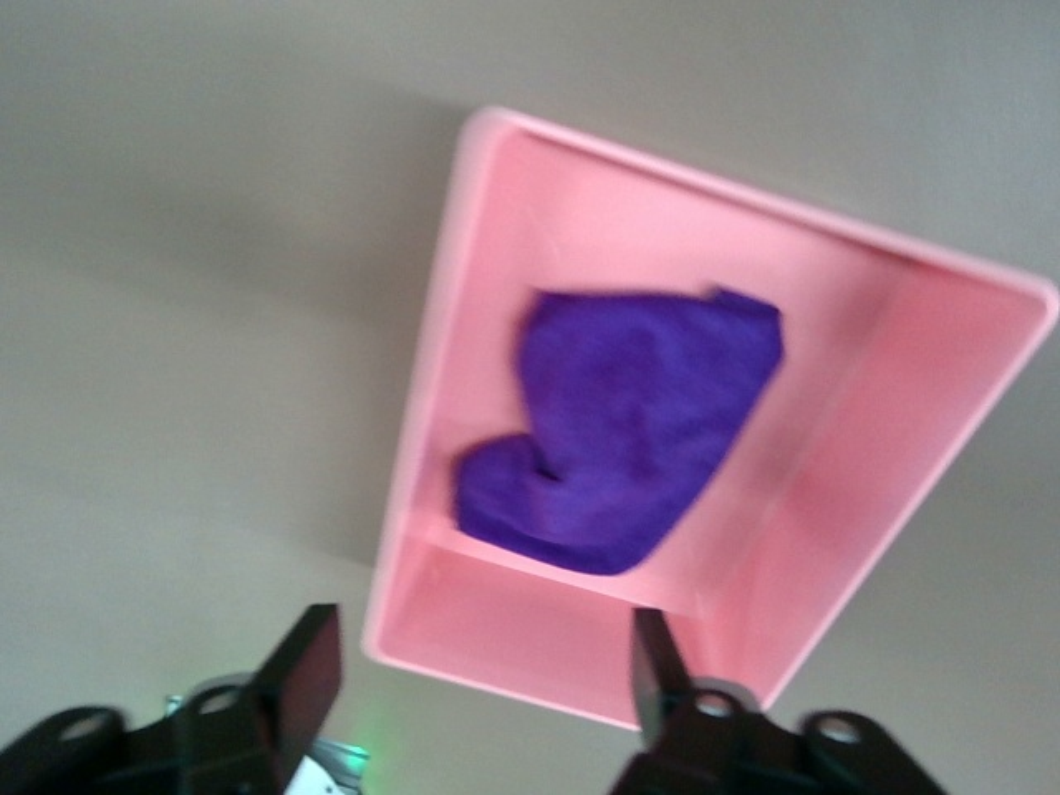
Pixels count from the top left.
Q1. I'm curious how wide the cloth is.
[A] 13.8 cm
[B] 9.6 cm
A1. A

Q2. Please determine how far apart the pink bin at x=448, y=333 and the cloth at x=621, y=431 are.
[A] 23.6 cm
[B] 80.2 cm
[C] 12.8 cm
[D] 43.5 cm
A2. C

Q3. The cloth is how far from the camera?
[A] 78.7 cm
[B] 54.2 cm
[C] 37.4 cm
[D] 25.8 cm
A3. C

